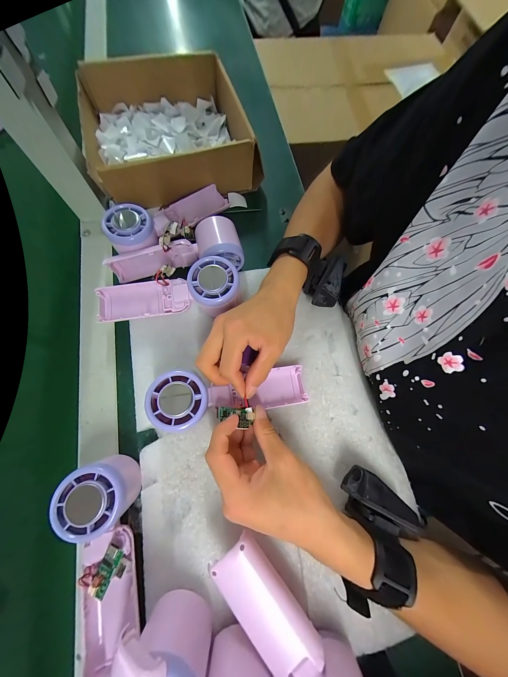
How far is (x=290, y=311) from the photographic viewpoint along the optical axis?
0.785ft

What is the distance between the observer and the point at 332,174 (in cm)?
30.1

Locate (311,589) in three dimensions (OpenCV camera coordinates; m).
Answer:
(0.055, 0.238, 0.221)

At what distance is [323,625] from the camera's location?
0.211 m

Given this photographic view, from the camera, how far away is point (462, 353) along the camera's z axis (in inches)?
6.71

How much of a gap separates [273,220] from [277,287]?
0.167 metres

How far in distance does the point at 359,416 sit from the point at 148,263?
32.2 centimetres

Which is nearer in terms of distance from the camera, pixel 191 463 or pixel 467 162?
pixel 467 162

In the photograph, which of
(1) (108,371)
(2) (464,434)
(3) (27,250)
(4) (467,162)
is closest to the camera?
(4) (467,162)

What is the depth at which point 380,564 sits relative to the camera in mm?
179

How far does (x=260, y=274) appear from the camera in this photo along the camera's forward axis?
318 mm

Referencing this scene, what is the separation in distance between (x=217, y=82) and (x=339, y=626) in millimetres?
696

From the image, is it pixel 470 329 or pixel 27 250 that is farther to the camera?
pixel 27 250

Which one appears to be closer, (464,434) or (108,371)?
(464,434)

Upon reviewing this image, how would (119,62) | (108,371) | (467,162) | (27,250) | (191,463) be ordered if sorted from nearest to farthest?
(467,162) < (191,463) < (108,371) < (119,62) < (27,250)

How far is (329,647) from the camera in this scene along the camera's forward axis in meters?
0.194

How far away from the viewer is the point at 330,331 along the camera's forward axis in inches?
11.61

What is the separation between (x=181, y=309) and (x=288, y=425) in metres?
0.181

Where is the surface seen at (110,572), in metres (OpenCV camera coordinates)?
(-0.121, 0.198, 0.197)

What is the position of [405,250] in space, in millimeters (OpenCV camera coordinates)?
(129, -76, 199)

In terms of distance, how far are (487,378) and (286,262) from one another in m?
0.198

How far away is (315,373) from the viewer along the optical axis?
0.280 metres
